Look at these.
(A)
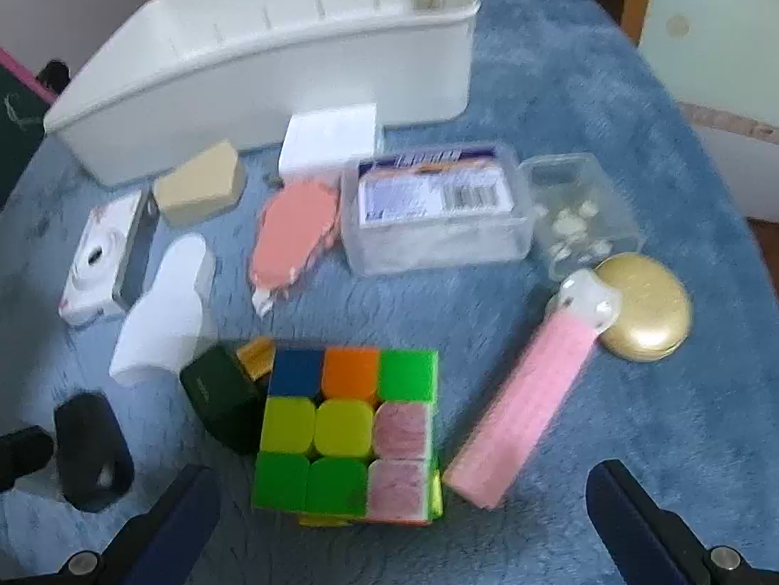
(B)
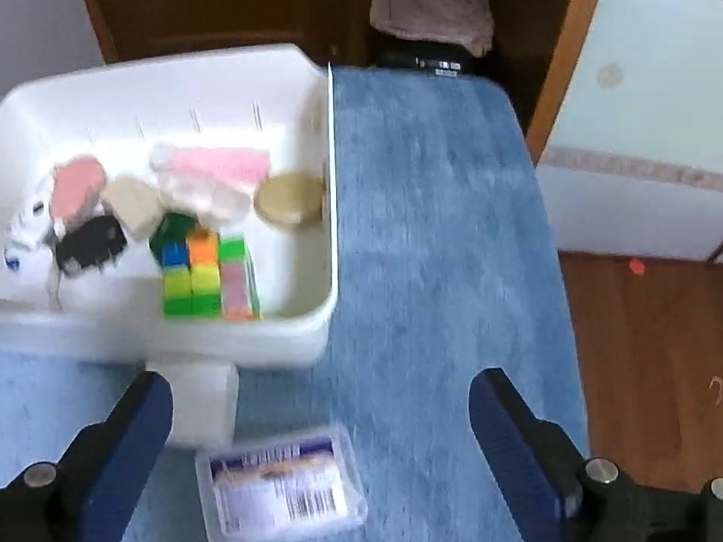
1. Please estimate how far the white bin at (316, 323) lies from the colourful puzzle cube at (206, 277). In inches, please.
3.3
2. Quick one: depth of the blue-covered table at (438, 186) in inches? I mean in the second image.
14.7
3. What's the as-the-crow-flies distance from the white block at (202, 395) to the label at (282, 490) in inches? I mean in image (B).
2.9
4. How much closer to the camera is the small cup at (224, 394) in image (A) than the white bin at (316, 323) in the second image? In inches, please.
2.7
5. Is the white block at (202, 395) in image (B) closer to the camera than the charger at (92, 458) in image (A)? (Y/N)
N
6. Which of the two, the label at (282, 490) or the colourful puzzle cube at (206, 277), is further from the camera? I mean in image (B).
colourful puzzle cube
